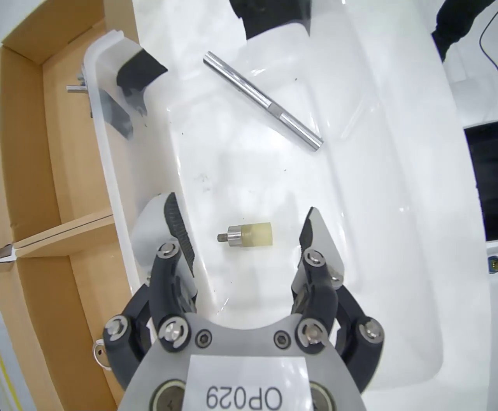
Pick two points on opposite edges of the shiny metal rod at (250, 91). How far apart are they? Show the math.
Physical size ≈ 16.6 cm
Opposite edges: (205, 55), (320, 146)
Apparent size = √((320 - 205)² + (146 - 55)²) = 147 px
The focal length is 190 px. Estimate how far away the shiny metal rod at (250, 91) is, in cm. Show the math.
Depth = focal length · physical size / apparent size = 190 · 16.6 / 147 = 21.5 cm
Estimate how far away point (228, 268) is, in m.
0.220
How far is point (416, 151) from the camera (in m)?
0.181
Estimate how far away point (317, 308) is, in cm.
6.8
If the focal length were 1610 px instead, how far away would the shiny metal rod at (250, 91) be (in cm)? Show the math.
Depth = focal length · physical size / apparent size = 1610 · 16.6 / 147 = 181.8 cm
